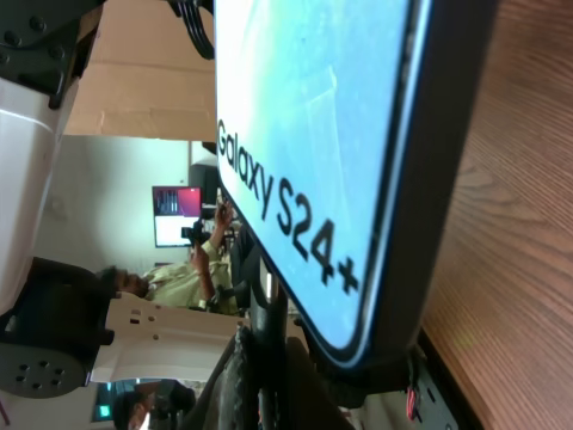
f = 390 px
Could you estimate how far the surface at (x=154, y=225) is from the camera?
140.6 inches.
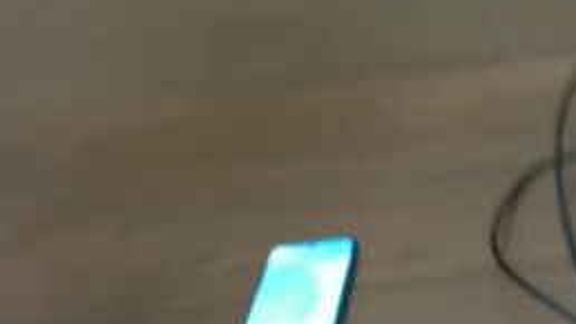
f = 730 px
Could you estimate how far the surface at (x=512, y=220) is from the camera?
20.8 inches.
